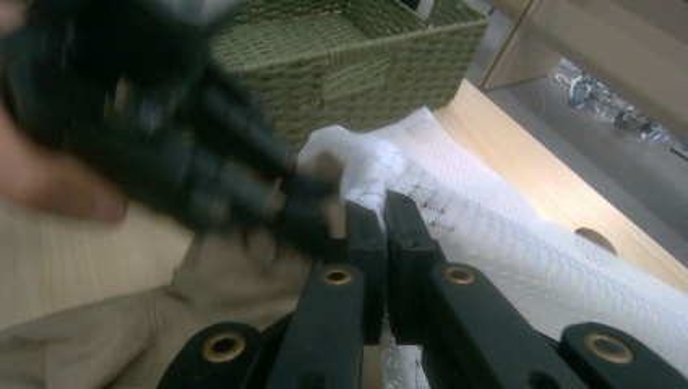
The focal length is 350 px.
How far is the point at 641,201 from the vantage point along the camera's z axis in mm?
1598

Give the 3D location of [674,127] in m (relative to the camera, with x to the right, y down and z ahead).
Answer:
(1.258, -0.255, 1.333)

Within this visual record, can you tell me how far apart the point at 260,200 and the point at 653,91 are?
1756mm

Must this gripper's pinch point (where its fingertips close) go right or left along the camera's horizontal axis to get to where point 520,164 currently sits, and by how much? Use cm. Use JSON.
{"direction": "right", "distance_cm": 21.2}

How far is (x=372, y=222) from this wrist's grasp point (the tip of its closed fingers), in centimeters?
2.3

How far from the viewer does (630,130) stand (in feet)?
6.39

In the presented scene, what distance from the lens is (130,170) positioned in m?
0.11

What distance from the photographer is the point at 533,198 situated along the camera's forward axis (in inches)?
16.01

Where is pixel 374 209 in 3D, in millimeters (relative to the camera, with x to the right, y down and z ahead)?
(8, 4, 97)

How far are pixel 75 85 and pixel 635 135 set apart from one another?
251.3 centimetres

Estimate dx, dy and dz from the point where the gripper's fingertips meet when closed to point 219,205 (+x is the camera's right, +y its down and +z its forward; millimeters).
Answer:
(-54, -3, 16)

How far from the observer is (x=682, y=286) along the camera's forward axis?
37.1 cm

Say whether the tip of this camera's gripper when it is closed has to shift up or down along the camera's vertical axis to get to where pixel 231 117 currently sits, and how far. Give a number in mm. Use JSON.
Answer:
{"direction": "up", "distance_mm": 40}

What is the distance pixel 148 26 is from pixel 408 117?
377 millimetres

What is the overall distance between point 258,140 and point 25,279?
0.758 feet

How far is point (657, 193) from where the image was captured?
1659 millimetres

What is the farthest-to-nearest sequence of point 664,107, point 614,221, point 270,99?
point 664,107 > point 614,221 > point 270,99

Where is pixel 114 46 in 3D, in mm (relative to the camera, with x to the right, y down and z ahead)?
(-58, -37, 88)

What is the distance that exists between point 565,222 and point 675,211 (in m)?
1.75

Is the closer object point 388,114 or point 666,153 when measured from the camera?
point 388,114

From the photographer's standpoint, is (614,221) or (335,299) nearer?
(335,299)

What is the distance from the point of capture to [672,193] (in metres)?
1.68

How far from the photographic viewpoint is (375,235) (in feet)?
0.27

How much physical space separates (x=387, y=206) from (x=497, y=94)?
2.05 meters

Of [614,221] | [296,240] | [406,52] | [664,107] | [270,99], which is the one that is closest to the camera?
[296,240]

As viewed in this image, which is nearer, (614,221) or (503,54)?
(614,221)

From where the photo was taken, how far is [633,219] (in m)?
1.52
